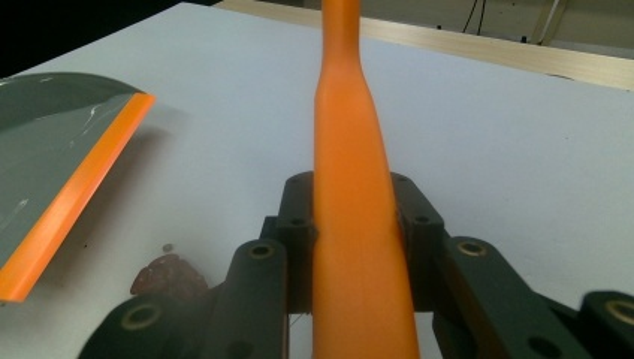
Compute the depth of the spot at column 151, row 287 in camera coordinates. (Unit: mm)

172

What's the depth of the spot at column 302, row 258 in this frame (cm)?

7.9

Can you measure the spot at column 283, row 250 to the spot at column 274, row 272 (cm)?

0.8

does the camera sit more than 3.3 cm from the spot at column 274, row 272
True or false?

true

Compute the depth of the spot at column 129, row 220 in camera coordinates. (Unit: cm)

21.6

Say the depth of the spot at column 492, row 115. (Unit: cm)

25.3

